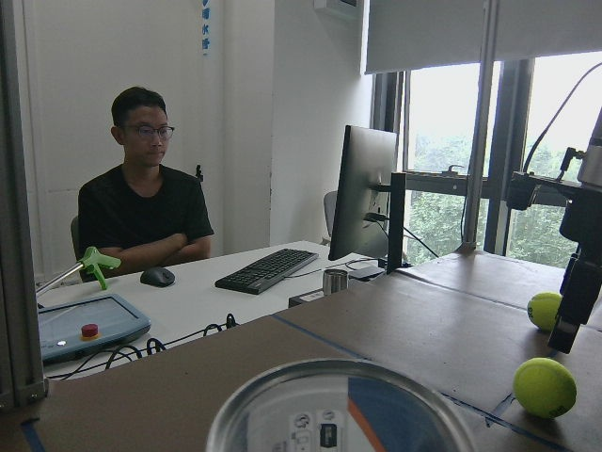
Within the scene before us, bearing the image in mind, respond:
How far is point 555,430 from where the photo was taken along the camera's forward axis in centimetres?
49.5

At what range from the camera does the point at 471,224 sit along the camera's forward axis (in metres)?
1.31

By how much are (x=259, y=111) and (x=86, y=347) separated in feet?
6.15

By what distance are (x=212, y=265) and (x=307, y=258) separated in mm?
321

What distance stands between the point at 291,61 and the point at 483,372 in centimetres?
217.9

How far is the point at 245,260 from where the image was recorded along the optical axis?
152.7cm

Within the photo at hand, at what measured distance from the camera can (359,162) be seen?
1.09 meters

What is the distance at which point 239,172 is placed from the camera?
2626 millimetres

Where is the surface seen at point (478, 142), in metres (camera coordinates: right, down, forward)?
(0.511, -0.248, 1.264)

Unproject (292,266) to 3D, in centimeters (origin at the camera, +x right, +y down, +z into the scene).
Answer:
(-3.0, 12.0, 140.9)

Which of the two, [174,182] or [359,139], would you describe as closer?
[359,139]

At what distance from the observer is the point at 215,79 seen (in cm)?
255.6

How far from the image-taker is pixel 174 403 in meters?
0.52

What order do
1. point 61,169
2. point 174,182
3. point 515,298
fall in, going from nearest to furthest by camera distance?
point 515,298
point 174,182
point 61,169

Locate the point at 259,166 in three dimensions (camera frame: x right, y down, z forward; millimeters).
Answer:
(-244, -359, 2521)

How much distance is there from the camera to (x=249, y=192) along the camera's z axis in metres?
2.59

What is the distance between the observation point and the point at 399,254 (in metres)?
1.24

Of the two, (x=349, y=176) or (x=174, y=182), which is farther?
(x=174, y=182)

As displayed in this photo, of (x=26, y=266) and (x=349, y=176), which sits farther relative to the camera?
(x=349, y=176)

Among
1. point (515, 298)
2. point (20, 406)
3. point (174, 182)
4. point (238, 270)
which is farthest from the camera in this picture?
point (174, 182)

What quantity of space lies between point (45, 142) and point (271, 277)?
1.68 m

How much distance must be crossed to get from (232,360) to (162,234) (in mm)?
1095

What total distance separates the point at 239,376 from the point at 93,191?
1.19m
